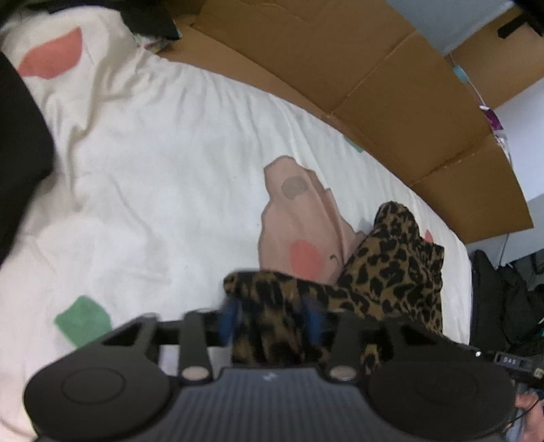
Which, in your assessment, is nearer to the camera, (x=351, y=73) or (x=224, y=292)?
(x=224, y=292)

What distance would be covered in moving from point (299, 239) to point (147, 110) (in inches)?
7.00

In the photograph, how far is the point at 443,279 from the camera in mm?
325

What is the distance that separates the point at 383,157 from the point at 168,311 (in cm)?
34.8

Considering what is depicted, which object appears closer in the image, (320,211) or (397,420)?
(397,420)

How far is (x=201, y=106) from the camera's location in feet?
0.698

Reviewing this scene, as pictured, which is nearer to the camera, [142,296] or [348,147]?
[142,296]

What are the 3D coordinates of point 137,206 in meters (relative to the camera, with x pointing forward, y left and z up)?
(0.157, 0.094, 0.021)

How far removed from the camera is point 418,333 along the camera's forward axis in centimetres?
7.3

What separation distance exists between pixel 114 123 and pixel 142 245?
0.110 m

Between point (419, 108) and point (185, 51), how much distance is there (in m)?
0.310

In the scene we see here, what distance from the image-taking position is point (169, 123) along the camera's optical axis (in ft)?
0.625

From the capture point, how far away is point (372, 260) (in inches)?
9.02

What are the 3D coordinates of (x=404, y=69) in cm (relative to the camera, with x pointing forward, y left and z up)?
(21.8, -15.7, 20.0)

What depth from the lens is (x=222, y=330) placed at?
9.0 centimetres

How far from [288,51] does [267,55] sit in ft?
0.098

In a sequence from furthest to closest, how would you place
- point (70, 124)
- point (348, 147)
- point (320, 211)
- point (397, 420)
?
point (348, 147), point (320, 211), point (70, 124), point (397, 420)

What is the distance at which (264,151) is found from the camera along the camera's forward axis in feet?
0.751

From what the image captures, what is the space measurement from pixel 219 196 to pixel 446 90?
29.3cm

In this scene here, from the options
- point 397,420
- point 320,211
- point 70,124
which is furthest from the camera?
point 320,211

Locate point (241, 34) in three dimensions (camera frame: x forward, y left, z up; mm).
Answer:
(258, 41, 276)

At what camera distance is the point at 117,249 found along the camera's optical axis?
14.1cm

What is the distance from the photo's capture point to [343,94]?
0.280 meters
